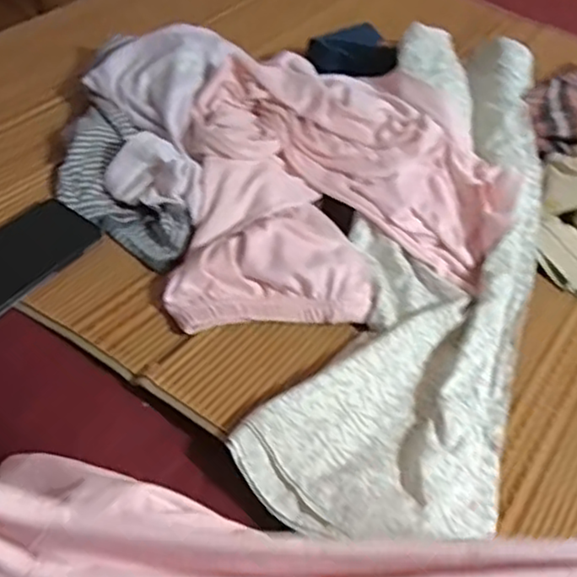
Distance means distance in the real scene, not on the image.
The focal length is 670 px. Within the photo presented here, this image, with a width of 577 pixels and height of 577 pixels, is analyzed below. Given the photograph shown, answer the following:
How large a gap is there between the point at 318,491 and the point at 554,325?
329 mm

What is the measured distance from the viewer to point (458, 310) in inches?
25.82

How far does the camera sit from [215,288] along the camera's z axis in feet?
2.047

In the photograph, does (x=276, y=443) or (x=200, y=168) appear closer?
(x=276, y=443)

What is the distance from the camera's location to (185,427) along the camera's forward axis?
1.766 ft

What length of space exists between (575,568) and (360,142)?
1.758ft

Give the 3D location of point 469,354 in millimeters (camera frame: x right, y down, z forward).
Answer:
(160, 60, 610)

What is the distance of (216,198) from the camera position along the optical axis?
69.5cm

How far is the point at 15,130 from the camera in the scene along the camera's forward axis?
77.8 centimetres

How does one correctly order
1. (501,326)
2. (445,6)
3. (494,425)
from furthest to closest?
(445,6)
(501,326)
(494,425)

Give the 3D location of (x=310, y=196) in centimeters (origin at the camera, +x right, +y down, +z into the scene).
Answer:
(2.2, -10.0, 74.0)

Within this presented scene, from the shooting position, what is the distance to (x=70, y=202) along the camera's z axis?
2.275 ft

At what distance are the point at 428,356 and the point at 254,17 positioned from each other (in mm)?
683

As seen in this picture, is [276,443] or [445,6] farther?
[445,6]

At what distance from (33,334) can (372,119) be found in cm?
43.2

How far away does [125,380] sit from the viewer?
554 millimetres

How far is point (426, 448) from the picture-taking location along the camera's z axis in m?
0.541

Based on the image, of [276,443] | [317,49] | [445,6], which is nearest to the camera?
[276,443]

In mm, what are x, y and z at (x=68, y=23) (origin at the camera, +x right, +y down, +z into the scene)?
(-301, -362, 916)

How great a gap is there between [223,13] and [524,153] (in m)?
0.524

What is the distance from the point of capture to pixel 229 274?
0.630 m

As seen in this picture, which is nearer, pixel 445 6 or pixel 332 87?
pixel 332 87

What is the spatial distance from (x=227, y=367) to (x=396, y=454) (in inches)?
6.26
